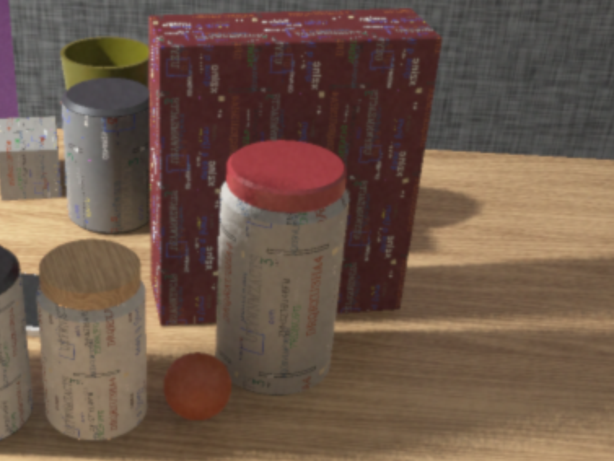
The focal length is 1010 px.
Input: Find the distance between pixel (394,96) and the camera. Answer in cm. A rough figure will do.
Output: ~67 cm
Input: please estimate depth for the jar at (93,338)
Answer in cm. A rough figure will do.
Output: ~56 cm
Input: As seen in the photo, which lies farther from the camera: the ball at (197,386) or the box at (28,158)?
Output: the box
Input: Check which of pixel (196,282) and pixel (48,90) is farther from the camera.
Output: pixel (48,90)
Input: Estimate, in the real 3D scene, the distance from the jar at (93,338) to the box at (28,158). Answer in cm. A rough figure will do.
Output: ~33 cm
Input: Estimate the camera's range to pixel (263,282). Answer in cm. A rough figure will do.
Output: ~61 cm
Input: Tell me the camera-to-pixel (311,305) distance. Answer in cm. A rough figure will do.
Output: ~62 cm
